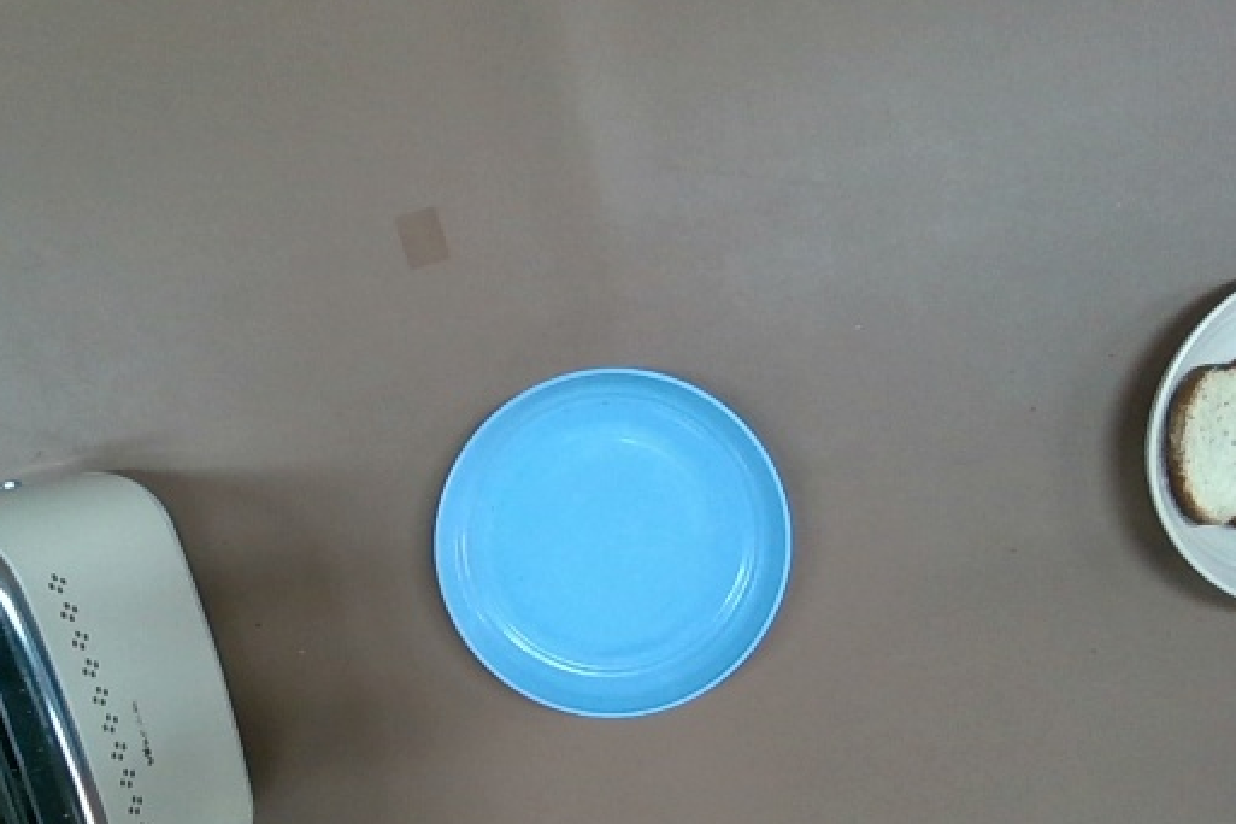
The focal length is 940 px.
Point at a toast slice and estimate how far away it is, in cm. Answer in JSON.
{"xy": [1232, 410], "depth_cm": 51.1}
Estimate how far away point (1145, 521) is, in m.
0.540
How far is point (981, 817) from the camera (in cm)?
56.9
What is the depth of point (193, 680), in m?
0.504
